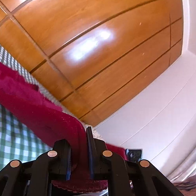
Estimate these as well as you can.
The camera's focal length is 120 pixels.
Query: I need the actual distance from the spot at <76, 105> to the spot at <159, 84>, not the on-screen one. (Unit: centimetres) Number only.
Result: 123.5
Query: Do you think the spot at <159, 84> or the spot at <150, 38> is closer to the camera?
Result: spot at <150, 38>
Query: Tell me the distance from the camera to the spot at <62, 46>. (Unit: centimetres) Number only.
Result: 71.7
